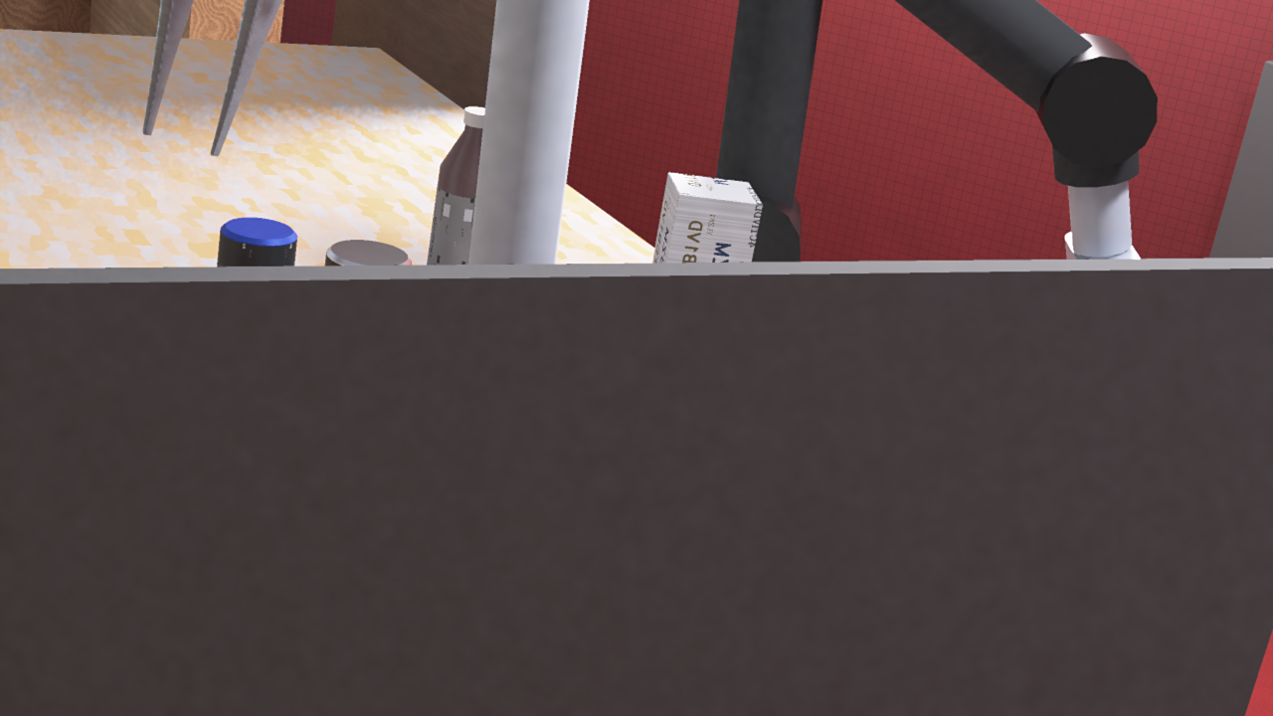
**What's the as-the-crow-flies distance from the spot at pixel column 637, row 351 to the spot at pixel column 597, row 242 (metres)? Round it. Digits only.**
1.1

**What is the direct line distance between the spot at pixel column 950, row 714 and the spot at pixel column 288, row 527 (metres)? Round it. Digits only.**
0.5

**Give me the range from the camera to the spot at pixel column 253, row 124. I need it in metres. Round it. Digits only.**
2.4

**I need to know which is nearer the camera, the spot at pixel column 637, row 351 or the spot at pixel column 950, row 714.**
spot at pixel column 637, row 351

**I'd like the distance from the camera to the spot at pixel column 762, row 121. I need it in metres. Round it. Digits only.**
1.7

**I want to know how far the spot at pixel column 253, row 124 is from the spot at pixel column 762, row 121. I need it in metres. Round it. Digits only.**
0.9

